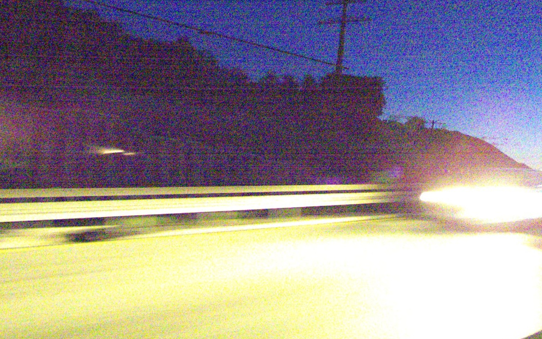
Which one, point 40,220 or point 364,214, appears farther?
point 364,214

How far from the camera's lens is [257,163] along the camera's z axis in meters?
64.7

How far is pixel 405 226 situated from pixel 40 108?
46.5m

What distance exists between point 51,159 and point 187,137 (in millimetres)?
18558

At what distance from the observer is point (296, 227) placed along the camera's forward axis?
9.69m

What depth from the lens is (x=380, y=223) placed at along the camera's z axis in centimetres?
1078

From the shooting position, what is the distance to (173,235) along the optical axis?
26.5 feet

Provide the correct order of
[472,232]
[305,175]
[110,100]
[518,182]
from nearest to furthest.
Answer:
[472,232], [518,182], [110,100], [305,175]

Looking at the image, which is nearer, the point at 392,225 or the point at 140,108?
the point at 392,225

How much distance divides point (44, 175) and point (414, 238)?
152 feet

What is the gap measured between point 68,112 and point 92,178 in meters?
8.25

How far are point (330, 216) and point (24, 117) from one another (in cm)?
4507

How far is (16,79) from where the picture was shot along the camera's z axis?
185 feet

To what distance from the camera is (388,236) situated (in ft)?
29.0

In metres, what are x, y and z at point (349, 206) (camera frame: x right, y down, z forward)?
(2.46, 1.11, 12.87)

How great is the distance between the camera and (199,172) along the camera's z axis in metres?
57.1

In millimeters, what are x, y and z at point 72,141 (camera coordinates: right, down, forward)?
(-24143, -3198, 46899)

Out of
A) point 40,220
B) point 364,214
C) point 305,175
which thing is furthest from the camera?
point 305,175

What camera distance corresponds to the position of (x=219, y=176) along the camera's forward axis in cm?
5982

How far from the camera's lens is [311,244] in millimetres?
7601

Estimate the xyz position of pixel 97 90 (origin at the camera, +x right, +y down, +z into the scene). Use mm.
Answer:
(-28370, -12365, 63059)

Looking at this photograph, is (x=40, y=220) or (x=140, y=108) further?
(x=140, y=108)

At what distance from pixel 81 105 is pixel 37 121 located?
12.3m
